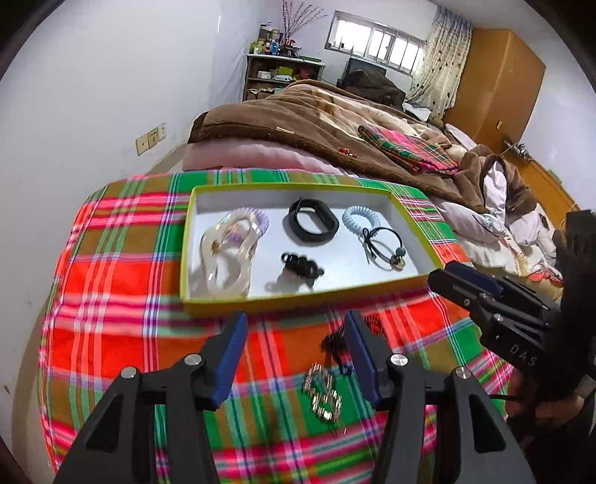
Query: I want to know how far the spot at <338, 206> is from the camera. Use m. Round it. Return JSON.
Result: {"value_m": 0.31}
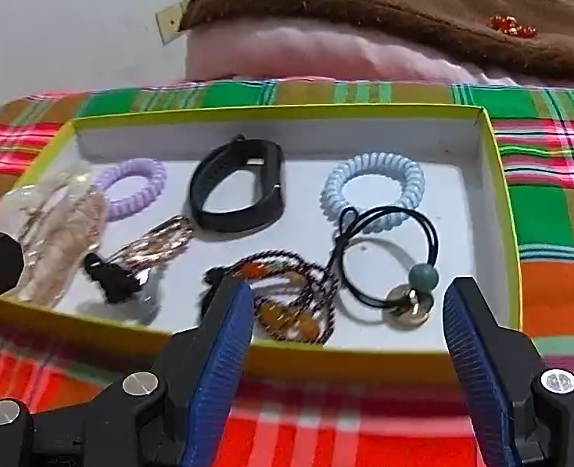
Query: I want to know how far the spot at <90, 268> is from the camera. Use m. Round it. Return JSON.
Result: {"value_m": 0.22}
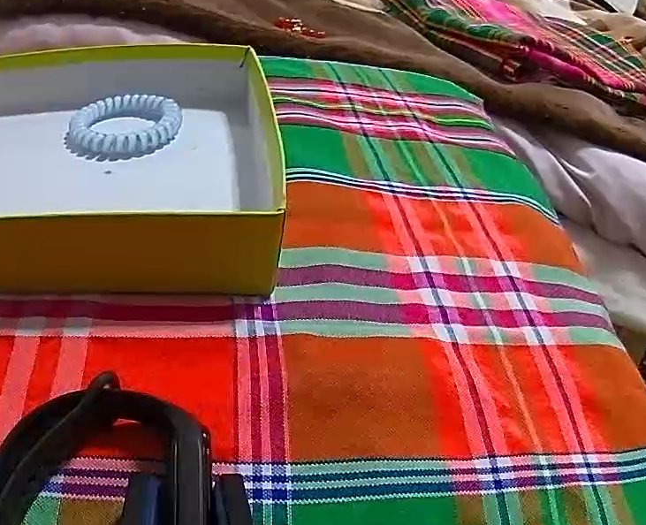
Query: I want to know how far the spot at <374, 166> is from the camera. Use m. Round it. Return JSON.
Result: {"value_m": 0.25}
